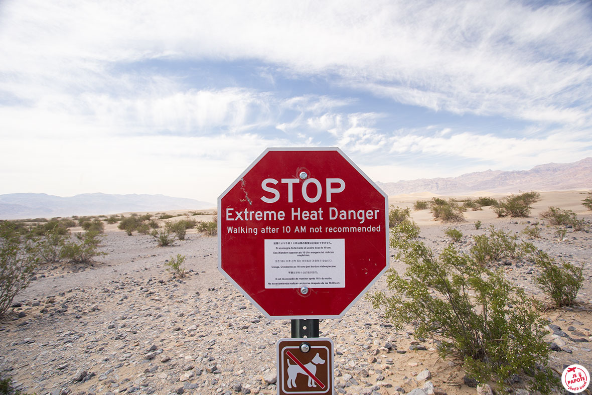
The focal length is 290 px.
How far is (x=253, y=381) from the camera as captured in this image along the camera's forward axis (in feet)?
10.6

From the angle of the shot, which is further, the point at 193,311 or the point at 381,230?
the point at 193,311

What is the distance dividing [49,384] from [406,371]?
13.7ft

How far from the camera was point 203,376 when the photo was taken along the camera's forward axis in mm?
3387

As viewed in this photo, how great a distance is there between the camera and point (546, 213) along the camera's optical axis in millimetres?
13281

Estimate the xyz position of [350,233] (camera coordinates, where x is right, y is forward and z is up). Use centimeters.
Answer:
(30, 159, -20)

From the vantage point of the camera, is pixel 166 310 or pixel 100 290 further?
pixel 100 290

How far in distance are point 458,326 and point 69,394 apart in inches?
172

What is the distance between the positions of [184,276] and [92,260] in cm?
585

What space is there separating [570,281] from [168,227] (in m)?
17.5

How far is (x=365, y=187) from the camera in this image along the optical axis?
5.33 feet

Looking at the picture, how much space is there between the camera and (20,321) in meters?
5.35

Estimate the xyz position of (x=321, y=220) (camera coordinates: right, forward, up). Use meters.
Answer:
(0.14, 1.59, -0.12)

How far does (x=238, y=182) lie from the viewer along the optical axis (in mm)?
1616

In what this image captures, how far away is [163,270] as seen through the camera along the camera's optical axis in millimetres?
8516

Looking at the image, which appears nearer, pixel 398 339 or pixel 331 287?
pixel 331 287

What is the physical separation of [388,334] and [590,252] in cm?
756

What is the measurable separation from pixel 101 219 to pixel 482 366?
50782 mm

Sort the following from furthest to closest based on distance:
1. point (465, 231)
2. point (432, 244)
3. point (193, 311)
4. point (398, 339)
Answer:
point (465, 231) → point (432, 244) → point (193, 311) → point (398, 339)

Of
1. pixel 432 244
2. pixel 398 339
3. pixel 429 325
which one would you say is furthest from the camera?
pixel 432 244

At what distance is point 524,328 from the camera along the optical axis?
9.21ft

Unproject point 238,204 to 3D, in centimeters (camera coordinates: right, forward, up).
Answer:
(-32, 161, -4)

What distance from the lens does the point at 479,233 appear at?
11508mm
